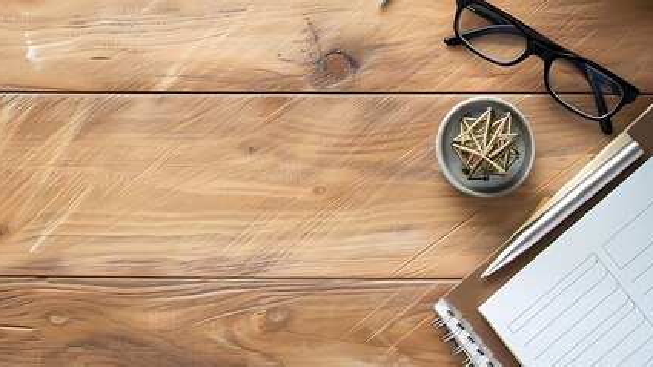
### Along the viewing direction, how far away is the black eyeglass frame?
1.124 meters from the camera.

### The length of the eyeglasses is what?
Roughly 0.140 meters.

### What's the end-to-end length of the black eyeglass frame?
0.142 meters or so.

